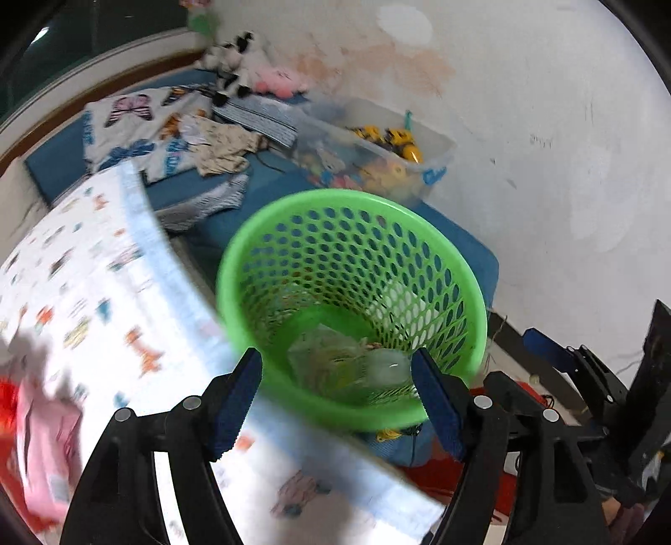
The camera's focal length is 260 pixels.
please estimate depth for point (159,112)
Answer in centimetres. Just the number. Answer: 67.5
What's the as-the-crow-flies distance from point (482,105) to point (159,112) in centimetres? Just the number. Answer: 114.1
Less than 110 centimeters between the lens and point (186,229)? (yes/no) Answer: yes
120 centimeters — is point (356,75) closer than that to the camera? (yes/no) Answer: yes
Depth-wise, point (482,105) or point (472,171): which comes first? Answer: point (482,105)
